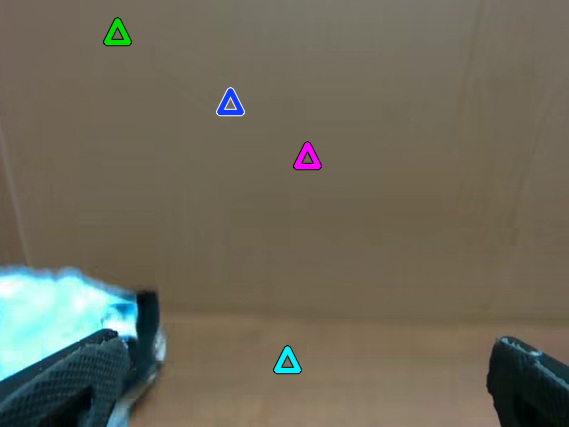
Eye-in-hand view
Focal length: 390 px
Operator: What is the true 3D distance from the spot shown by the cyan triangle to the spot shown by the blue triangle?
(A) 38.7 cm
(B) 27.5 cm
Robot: (A)
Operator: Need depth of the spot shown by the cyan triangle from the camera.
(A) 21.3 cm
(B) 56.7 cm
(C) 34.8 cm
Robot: (B)
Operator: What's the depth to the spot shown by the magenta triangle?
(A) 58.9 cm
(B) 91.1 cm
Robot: (A)
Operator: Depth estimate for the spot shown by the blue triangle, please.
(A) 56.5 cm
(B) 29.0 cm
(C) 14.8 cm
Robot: (A)
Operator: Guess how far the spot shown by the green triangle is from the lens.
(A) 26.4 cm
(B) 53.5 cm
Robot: (B)
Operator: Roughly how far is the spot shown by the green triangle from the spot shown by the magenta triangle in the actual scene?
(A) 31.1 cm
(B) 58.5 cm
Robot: (A)
